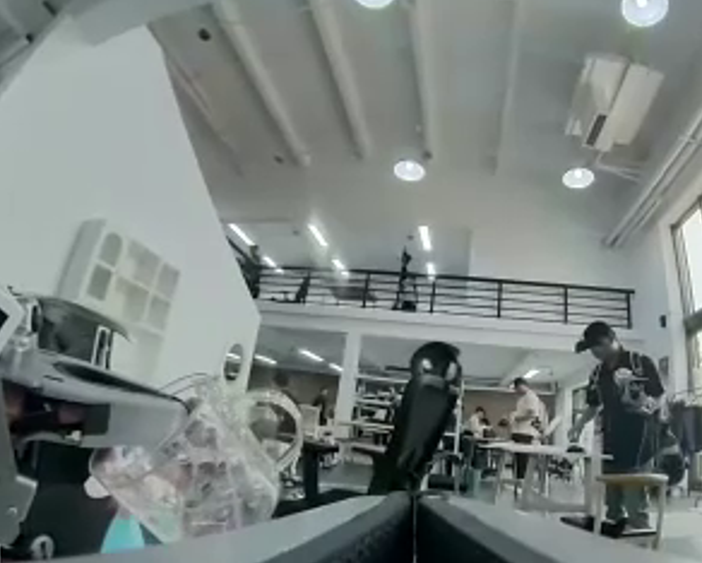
> The surface at <445, 179> is how far from the camera?
about 25.0 ft
> Does the camera see the surface at <316, 222> at a greater distance than the surface at <128, 275>?
yes
> Is the separation between the surface at <143, 111> and the camera under 5 ft?
no
> Which sits closer to the camera, the surface at <215, 181> or the surface at <104, 289>, in this frame?
the surface at <104, 289>
> At what distance from the camera does the surface at <551, 22> appear?
about 13.3 ft
